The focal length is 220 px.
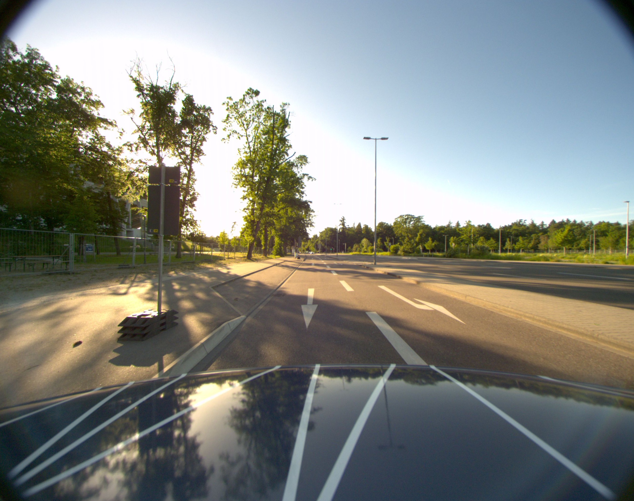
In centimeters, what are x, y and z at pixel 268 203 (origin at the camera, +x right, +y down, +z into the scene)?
(-575, -577, 2599)

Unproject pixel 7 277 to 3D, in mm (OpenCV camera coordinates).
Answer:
(-14137, 1101, 10127)

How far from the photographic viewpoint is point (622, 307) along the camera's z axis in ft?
19.0

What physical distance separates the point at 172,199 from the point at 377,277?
37.4ft

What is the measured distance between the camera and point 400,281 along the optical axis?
11.1m

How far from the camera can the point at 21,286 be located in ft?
26.1

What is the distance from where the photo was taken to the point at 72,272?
12430mm

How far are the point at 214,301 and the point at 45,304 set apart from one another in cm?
420

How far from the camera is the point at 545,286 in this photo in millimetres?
9029

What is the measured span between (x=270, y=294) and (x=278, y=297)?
65 centimetres

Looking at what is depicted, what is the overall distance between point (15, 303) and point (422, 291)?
12.3 m

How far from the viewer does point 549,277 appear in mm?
11596

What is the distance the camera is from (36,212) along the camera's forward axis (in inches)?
707

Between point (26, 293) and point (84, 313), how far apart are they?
4048mm

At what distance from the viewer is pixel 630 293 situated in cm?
748

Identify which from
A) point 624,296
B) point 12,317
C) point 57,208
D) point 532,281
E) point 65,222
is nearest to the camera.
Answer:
point 12,317

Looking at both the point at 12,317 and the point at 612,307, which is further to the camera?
the point at 612,307

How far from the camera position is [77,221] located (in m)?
17.8

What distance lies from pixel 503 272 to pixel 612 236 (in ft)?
248

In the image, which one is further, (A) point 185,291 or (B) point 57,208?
(B) point 57,208

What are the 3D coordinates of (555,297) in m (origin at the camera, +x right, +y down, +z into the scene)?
(7.57, 1.42, 7.11)

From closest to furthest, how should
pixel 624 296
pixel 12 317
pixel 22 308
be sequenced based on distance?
pixel 12 317 < pixel 22 308 < pixel 624 296

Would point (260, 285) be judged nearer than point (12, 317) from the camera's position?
No
